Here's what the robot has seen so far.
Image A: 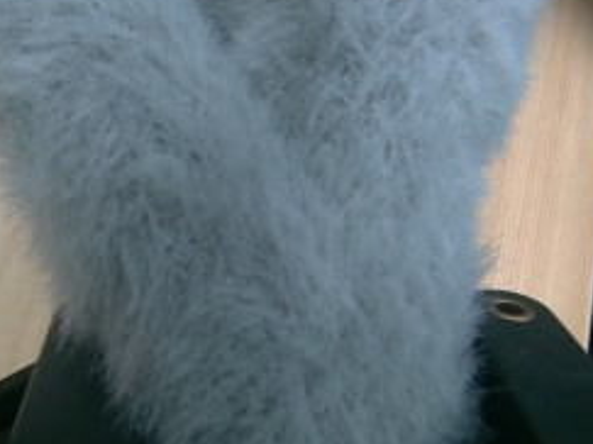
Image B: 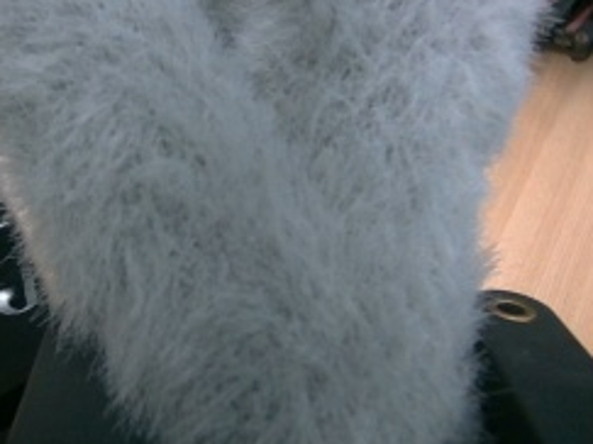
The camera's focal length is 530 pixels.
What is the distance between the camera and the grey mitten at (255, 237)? 7 cm
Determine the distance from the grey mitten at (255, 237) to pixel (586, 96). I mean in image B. 39 cm
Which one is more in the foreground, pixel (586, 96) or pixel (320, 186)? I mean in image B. pixel (320, 186)
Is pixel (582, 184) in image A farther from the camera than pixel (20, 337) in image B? yes
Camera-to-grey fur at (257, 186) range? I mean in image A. 6 cm
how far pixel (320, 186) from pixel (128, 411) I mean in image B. 4 cm
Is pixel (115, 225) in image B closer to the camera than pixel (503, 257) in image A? yes
